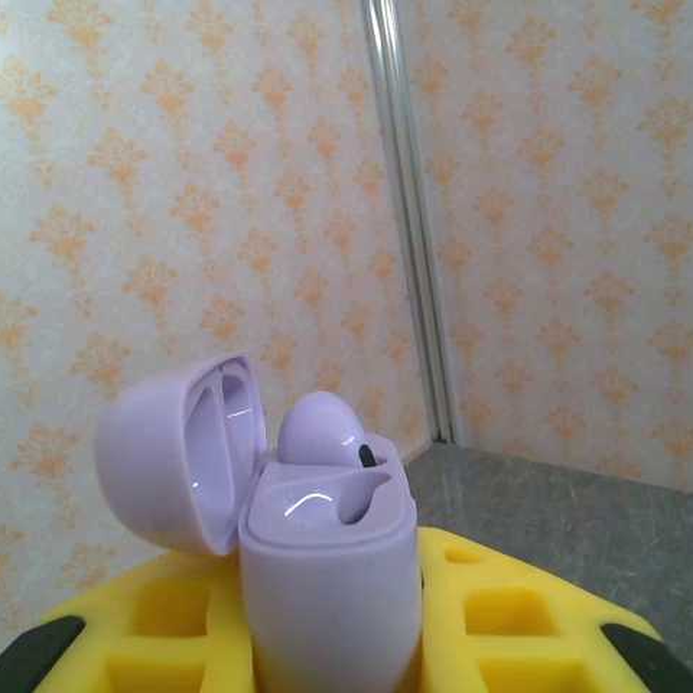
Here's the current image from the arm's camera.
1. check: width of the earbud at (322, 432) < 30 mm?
Yes
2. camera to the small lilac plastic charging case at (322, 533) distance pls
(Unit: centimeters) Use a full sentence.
The estimated depth of the small lilac plastic charging case at (322, 533) from the camera is 6 cm.
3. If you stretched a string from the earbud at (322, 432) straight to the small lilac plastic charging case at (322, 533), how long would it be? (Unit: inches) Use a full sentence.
The segment joining the earbud at (322, 432) and the small lilac plastic charging case at (322, 533) has a length of 1 in.
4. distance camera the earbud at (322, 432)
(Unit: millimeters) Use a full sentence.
Relative to the camera, the earbud at (322, 432) sits at a depth of 81 mm.
